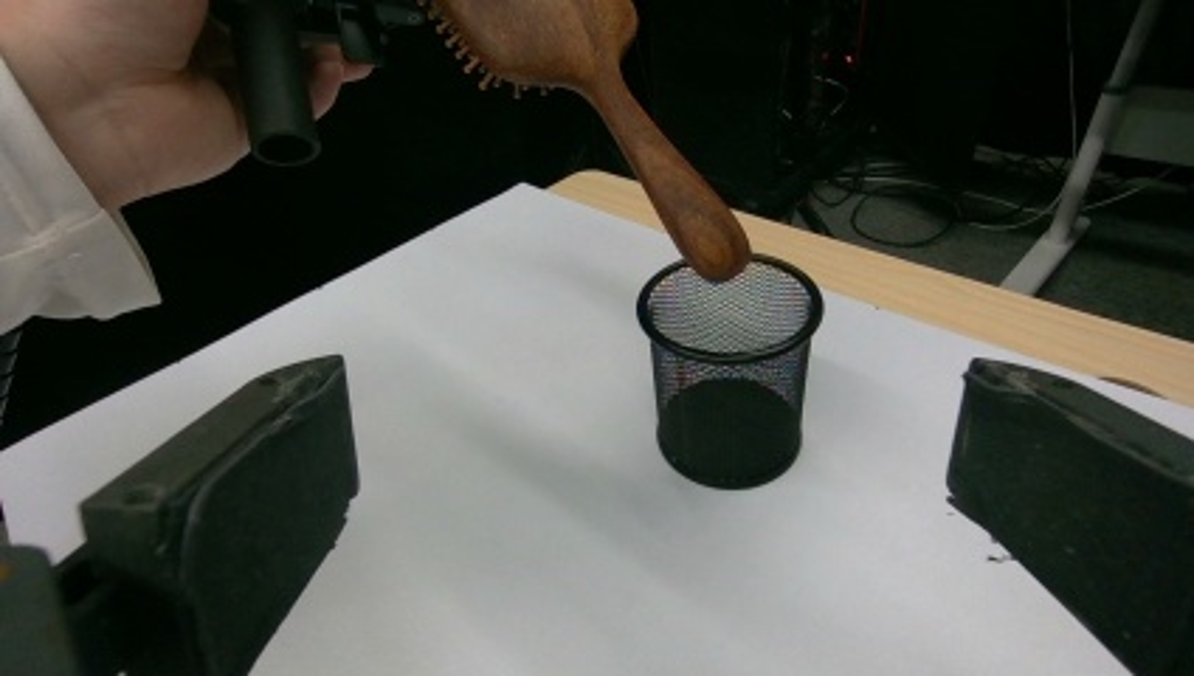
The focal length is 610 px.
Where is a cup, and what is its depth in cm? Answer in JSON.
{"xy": [730, 330], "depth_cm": 34.9}
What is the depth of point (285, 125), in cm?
21.9
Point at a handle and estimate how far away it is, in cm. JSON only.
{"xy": [702, 226], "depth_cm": 25.1}
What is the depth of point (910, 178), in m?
1.855
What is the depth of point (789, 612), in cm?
27.7
